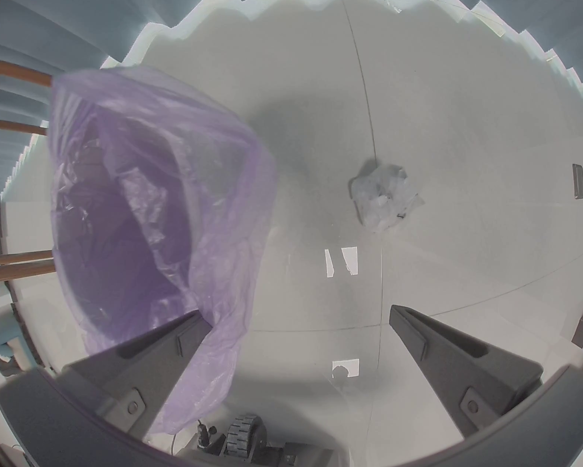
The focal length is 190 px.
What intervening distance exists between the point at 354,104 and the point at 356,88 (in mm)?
34

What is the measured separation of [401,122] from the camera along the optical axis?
0.285 m

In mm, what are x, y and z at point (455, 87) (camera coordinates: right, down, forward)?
(346, -301, 251)

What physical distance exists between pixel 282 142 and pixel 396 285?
0.341 meters

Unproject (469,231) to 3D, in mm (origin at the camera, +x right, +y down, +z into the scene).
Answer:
(357, 3, 296)

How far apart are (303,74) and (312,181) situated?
21.3 cm

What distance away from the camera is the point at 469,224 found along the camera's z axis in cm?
29.4

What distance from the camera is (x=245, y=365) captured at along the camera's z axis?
0.404 metres

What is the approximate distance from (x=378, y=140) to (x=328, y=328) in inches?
14.54

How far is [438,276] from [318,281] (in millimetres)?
243

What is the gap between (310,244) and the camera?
0.341 metres

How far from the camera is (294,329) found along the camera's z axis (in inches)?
14.61

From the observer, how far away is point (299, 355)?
0.380 metres

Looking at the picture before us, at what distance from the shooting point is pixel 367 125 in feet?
0.967

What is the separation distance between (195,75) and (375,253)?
20.99 inches

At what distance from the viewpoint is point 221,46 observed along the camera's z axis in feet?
0.991

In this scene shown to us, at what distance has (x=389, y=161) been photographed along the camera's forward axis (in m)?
0.300

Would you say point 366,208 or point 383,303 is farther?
point 383,303

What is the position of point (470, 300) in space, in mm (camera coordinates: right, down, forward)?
(396, 160, 316)
